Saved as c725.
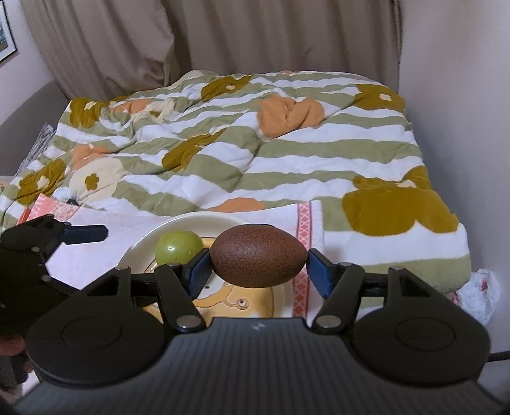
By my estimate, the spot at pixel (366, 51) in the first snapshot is 967 mm from the camera.
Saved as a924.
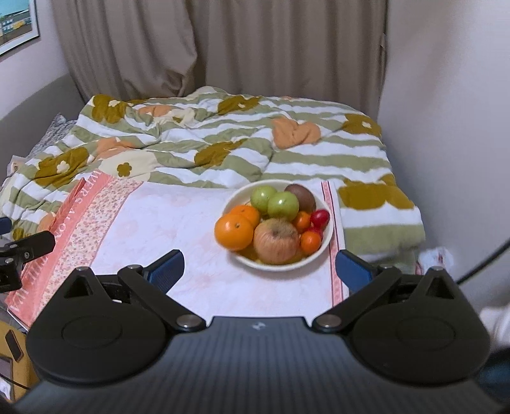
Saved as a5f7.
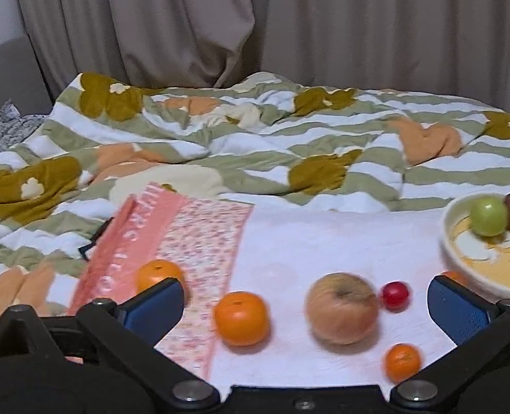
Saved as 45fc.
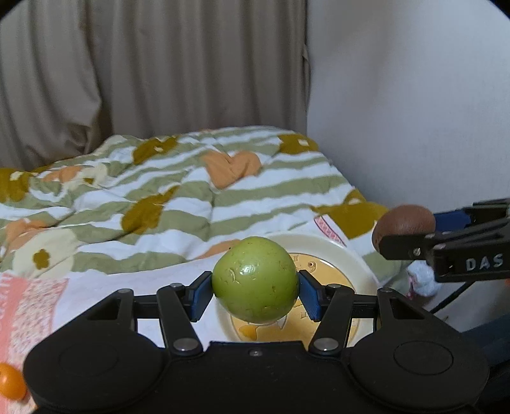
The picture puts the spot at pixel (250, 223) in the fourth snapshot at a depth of 659 mm.
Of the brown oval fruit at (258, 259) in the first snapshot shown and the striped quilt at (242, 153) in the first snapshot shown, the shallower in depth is the brown oval fruit.
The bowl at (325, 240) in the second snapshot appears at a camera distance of 378 mm.
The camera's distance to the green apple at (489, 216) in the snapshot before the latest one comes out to 419 mm.
